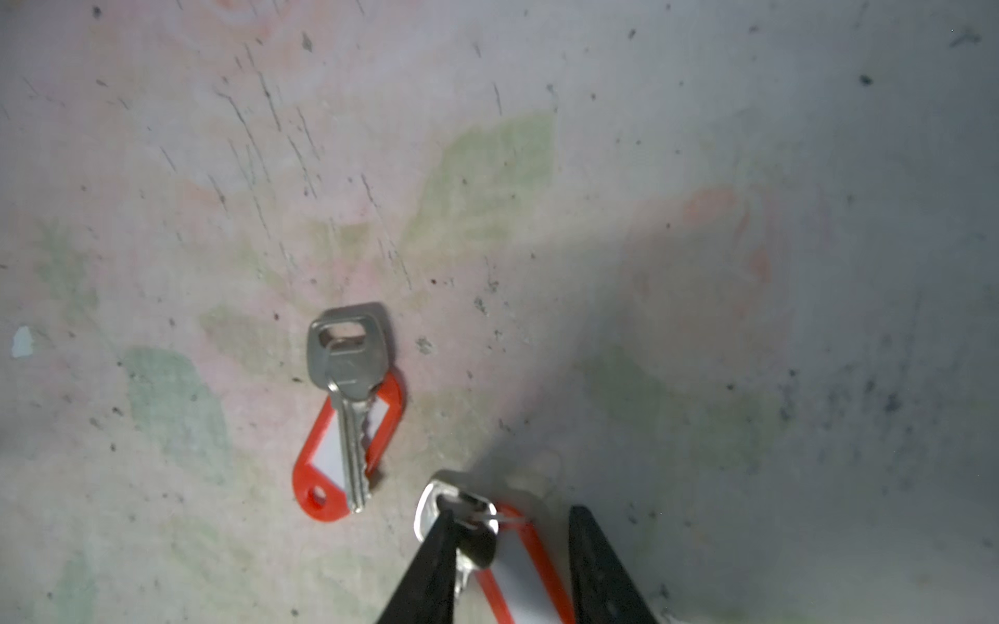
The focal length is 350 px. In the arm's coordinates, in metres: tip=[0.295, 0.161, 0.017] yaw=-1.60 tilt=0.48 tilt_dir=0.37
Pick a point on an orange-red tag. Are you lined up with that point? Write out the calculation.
Orange-red tag: pixel (522, 583)
Where the gripper would land: (507, 519)
Gap right in the picture ~ 0.004 m
Gap up in the picture ~ -0.018 m
Picture right, in the arm's axes = (cos(yaw), sin(yaw)) = (cos(-1.60), sin(-1.60)) = (-0.029, -1.000)
Picture up, in the arm's axes = (-sin(yaw), cos(yaw)) = (1.000, -0.029)
Move = gap right * picture right + gap up * picture up = 0.004 * (-0.029, -1.000) + (-0.018) * (1.000, -0.029) = (-0.018, -0.003) m
Target = tip + move = (0.295, 0.161) + (-0.018, -0.003) = (0.277, 0.158) m
Length of the move = sqrt((-0.018)**2 + (-0.003)**2) = 0.018 m
Lined up (within 0.02 m)? 0.018 < 0.02, so yes
